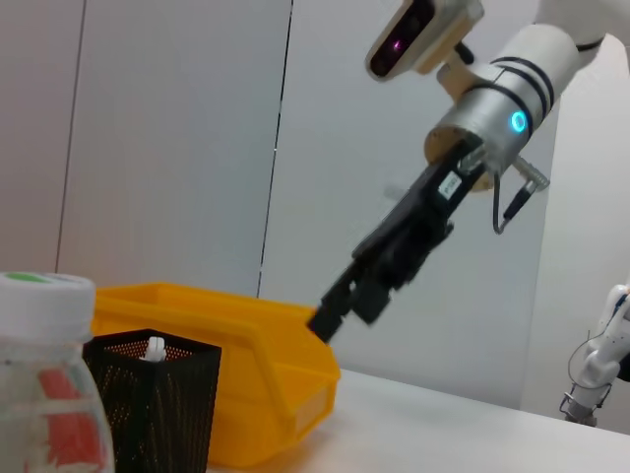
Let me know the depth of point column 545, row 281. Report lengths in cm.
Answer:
About 244.5 cm.
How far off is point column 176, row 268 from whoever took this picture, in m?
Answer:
About 0.745 m.
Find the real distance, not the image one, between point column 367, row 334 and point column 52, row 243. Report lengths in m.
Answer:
About 0.474 m.
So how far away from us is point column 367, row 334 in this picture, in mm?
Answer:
About 883 mm.
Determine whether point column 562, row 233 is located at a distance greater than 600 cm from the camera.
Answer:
No.
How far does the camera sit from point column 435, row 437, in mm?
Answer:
About 630 mm.
